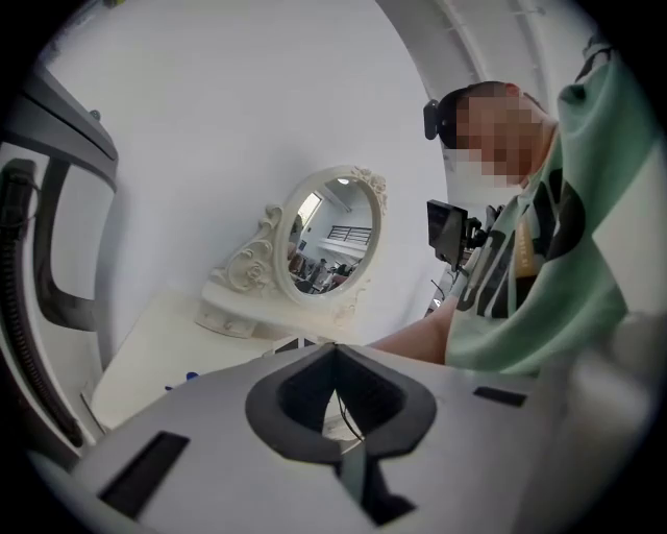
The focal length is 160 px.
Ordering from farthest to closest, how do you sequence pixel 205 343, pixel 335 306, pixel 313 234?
1. pixel 335 306
2. pixel 313 234
3. pixel 205 343

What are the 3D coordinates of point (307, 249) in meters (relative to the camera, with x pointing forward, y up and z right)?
(0.642, 0.067, -0.107)

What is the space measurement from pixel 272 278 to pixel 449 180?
6051mm

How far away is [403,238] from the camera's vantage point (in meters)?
1.005

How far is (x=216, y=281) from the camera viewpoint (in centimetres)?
43.8

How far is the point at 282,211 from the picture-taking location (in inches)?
19.80

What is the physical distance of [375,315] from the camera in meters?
1.025

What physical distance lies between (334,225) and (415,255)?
0.824 meters

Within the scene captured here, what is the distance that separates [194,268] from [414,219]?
126.2cm

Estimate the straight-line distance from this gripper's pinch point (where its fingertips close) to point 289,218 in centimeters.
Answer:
49.0

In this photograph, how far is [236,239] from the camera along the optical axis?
46.8 centimetres

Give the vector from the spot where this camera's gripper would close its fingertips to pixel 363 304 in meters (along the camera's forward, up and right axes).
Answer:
(0.786, -0.170, 0.164)

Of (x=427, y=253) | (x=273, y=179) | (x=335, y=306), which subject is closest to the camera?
(x=273, y=179)

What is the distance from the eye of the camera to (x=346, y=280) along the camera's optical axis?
82.9 centimetres

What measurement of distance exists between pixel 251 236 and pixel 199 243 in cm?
17.3

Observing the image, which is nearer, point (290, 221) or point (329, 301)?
point (290, 221)

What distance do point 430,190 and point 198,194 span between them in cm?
152.7

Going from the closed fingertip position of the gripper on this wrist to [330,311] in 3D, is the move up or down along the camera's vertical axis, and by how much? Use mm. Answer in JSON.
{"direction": "down", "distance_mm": 171}

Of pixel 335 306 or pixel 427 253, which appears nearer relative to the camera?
pixel 335 306

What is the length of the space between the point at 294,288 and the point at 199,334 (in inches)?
14.03

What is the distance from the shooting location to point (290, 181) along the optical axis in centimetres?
51.8

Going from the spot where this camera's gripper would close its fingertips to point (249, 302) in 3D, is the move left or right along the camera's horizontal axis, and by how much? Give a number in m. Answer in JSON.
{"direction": "left", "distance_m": 0.291}

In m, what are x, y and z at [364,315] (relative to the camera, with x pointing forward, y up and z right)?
(0.935, -0.306, 0.188)

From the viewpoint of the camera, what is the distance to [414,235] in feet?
3.588

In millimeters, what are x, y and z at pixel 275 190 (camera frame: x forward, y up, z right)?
(499, 265, -203)

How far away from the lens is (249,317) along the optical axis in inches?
15.94
